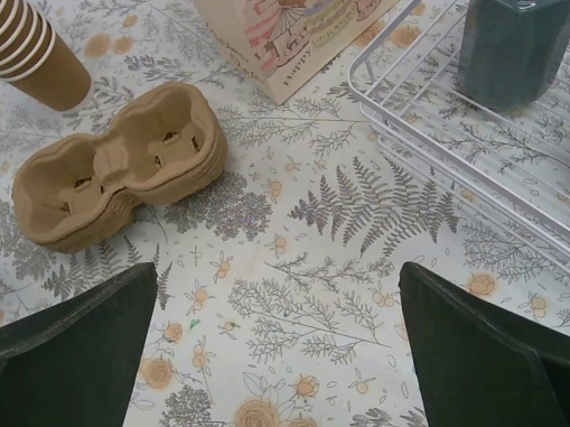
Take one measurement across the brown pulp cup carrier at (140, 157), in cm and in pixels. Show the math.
Actual size ≈ 21.5 cm
Edge pixels: (18, 221), (216, 119)
Size in the image = √((216 − 18)² + (221 − 119)²) = 223 px
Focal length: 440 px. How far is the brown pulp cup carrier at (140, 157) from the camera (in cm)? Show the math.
Distance = focal length × actual size / size in the image = 440 × 21.5 / 223 = 42.4 cm
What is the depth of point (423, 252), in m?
0.393
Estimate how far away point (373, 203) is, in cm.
42.0
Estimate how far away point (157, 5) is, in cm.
58.2
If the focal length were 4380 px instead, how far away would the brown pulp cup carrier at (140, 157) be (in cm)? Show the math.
Distance = focal length × actual size / size in the image = 4380 × 21.5 / 223 = 422.3 cm
